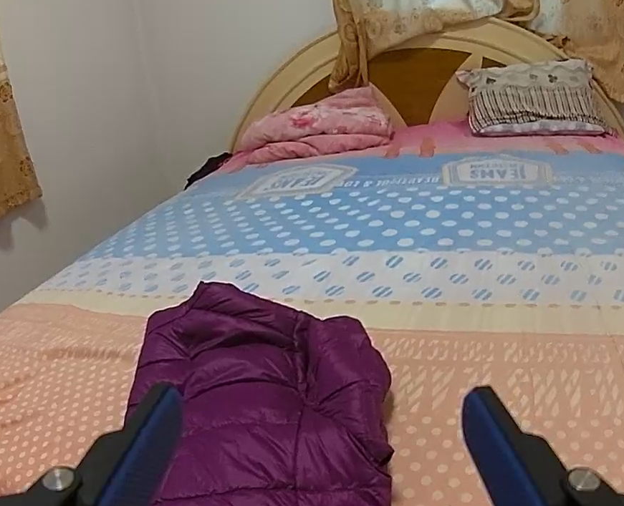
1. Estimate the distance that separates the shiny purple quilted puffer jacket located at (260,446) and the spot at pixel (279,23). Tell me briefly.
I'd say 2.11 metres.
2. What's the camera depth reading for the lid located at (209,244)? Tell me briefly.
I can't find the lid in this picture.
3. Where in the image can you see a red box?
I don't see a red box.
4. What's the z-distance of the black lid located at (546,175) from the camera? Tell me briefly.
I don't see any black lid in this image.
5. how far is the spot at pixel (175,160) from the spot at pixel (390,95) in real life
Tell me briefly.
About 1.33 metres, straight-line.
